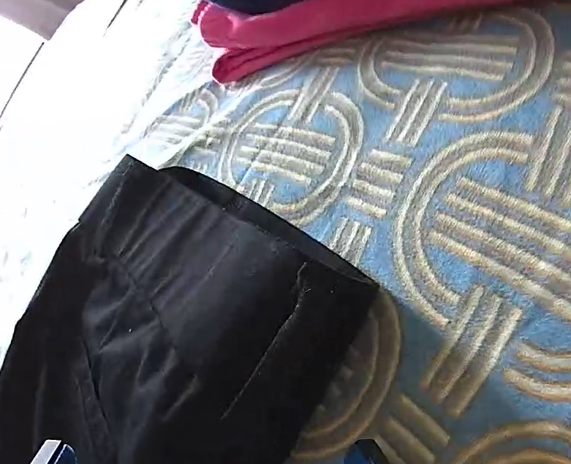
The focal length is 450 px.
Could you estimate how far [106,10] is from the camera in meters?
0.713

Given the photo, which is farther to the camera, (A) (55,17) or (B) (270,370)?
(A) (55,17)

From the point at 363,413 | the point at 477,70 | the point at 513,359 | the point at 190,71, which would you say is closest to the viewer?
the point at 513,359

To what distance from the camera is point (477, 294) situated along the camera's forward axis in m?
0.113

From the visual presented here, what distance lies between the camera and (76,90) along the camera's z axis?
568 millimetres

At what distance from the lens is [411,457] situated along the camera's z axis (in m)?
0.104

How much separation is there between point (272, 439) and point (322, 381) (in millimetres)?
23

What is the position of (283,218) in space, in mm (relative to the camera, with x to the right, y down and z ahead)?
(-1, -5, 176)

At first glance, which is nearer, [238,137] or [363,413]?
[363,413]

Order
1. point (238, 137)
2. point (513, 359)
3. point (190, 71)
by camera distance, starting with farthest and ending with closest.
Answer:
point (190, 71)
point (238, 137)
point (513, 359)

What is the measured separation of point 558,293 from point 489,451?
4.2 cm

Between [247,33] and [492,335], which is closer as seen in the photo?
[492,335]

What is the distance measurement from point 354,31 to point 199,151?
0.345 ft

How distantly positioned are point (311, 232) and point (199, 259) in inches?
1.66

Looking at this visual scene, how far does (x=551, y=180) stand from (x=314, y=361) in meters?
0.086

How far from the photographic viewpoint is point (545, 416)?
87 mm

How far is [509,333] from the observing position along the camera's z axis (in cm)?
10.2

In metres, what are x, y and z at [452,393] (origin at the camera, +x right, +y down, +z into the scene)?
(0.044, 0.039, 0.105)

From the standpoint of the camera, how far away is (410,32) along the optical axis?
17.3cm

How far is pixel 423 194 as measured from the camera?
0.139 m

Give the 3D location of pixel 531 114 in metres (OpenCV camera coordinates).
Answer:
(0.077, -0.040, 0.122)

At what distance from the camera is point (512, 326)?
0.103 meters
